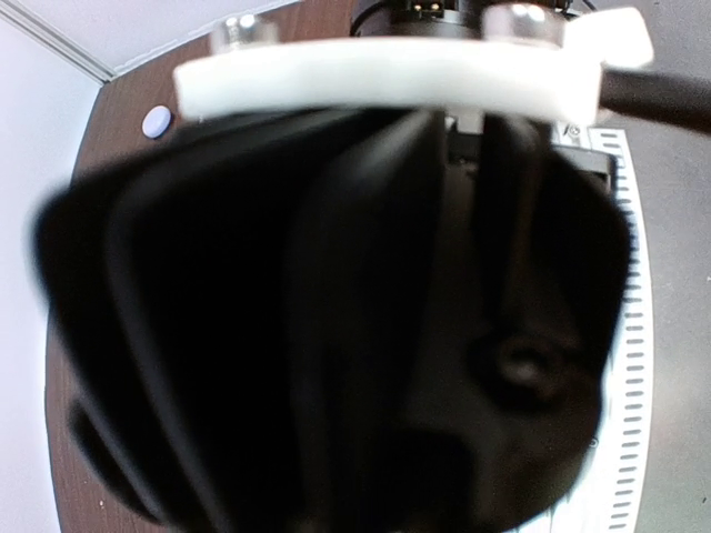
From the lens, the spot at x=183, y=52 is about nineteen inches away.
Looking through the camera, the spot at x=79, y=40 is about nineteen inches away.
Looking at the spot at x=473, y=297 and the spot at x=650, y=318, the camera sits closer to the spot at x=473, y=297.
The 3D distance between the spot at x=544, y=328 and the spot at x=608, y=410 comes to twelve inches.
The depth of the spot at x=608, y=410 is ten inches.
Measured from the camera, the spot at x=176, y=23 is twenty inches away.
